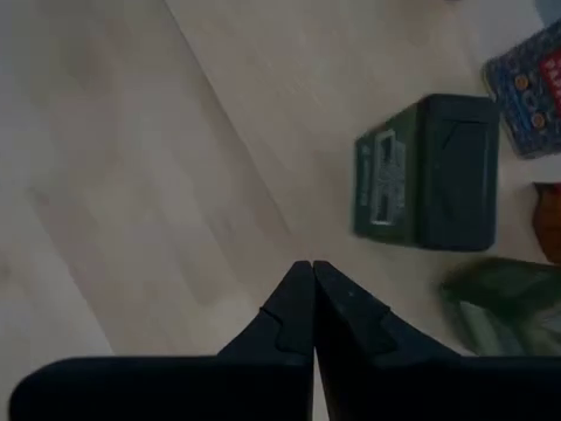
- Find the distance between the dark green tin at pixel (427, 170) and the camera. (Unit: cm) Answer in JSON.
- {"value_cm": 13.5}
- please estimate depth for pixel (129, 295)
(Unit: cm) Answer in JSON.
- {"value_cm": 34.1}
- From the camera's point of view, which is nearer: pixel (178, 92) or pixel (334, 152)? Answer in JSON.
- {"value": "pixel (334, 152)"}
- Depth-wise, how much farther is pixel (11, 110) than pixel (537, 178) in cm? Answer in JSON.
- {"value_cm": 10.7}
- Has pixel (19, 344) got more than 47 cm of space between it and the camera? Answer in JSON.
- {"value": false}
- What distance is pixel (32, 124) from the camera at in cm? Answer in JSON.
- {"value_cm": 33.2}
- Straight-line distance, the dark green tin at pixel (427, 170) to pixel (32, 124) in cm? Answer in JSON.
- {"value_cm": 34.3}
